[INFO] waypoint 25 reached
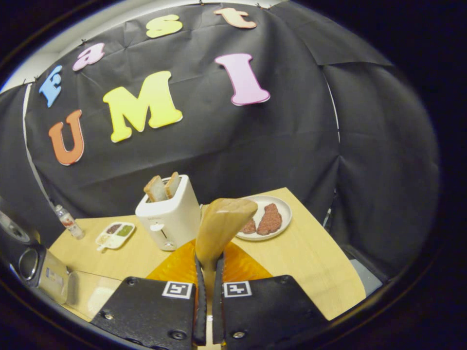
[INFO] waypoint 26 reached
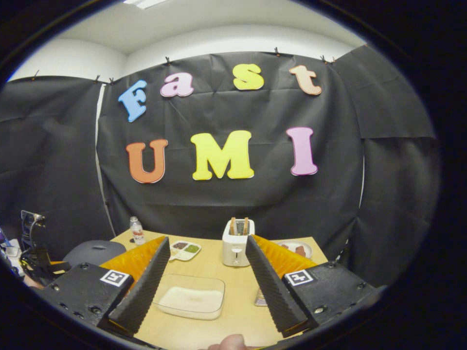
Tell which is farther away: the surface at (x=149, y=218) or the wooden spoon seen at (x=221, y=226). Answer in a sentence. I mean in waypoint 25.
The surface at (x=149, y=218) is more distant.
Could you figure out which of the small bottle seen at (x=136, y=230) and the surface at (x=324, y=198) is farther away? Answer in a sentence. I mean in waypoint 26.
My answer is the surface at (x=324, y=198).
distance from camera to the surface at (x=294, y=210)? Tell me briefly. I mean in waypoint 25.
456 millimeters or so.
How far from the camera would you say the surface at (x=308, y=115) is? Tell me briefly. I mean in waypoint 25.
Somewhere near 624 millimeters.
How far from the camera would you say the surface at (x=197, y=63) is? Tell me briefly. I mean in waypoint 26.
About 834 millimeters.
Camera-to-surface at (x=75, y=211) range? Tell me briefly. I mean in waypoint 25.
Maybe 551 millimeters.
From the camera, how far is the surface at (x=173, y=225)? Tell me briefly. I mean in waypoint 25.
327 millimeters, roughly.
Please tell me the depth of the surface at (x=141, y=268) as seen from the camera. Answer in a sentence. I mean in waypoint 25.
That's 286 millimeters.
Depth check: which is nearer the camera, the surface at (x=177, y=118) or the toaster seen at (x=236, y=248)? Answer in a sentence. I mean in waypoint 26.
The nearer one is the toaster seen at (x=236, y=248).
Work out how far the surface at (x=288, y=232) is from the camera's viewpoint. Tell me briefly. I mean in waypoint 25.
Roughly 376 millimeters.
